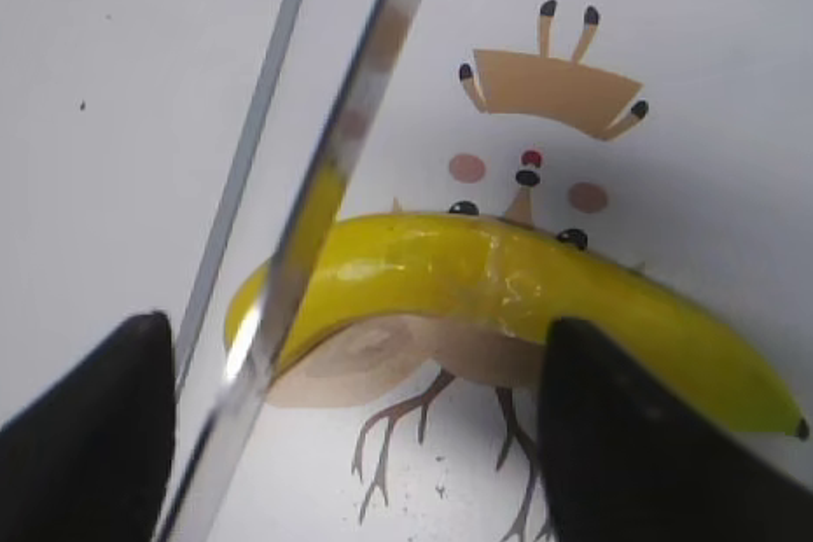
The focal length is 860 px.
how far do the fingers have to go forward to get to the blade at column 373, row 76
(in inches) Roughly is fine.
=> 8 in
